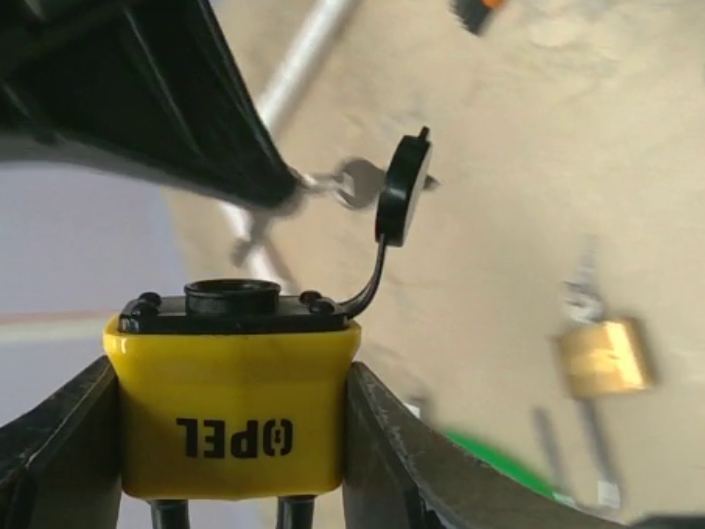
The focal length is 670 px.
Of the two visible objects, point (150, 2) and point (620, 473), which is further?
point (620, 473)

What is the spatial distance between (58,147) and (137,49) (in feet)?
0.123

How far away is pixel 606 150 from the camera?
47.1cm

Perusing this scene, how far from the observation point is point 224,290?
130mm

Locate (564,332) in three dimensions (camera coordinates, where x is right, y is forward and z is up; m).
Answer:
(0.148, 0.496, -0.048)

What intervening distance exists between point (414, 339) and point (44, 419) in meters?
0.514

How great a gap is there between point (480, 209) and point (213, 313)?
44.4 cm

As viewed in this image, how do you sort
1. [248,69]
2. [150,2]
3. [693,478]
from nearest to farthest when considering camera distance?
[150,2]
[693,478]
[248,69]

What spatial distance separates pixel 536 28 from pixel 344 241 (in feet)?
0.861

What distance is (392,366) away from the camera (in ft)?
2.040

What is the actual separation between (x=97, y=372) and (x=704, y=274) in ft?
1.311

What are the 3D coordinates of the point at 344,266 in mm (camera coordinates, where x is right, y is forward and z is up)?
(-10, 670, -2)

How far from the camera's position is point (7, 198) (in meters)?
0.850

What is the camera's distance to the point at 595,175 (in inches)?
18.81

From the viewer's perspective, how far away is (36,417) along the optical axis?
9.9 cm

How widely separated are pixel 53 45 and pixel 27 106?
1.8 centimetres

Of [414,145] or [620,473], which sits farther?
[620,473]

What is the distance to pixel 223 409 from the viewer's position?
121 mm

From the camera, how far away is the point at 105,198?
947mm

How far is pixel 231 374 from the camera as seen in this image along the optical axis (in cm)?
12.1

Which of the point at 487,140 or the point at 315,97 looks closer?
the point at 487,140

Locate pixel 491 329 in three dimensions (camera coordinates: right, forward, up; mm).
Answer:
(106, 541, -51)

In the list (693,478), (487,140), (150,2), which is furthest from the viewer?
(487,140)
